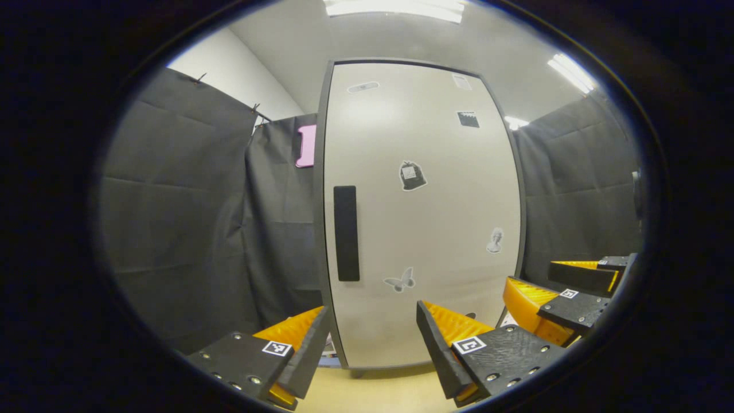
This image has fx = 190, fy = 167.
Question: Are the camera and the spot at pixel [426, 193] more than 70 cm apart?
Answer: No.

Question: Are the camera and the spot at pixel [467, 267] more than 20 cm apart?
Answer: Yes.

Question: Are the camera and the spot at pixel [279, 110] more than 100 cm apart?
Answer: Yes.

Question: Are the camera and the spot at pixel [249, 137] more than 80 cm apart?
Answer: Yes.

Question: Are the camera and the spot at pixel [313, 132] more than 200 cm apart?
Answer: No.

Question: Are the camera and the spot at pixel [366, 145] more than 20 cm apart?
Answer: Yes.

